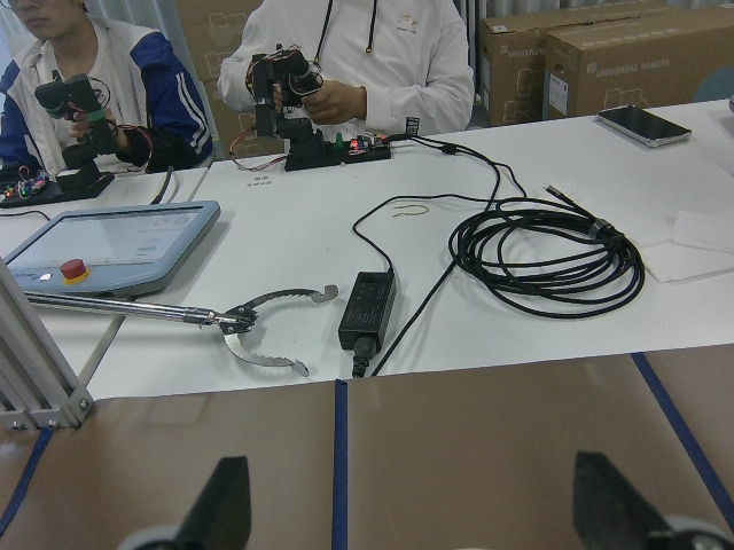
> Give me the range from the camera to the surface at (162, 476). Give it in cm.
Roughly 38.9 cm from the viewpoint.
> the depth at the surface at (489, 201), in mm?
798 mm.
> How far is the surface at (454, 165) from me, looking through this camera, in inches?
It's 36.0 in away.
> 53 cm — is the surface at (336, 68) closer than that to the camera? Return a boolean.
False
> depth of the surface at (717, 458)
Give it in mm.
345 mm.
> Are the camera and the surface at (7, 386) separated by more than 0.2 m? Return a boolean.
True
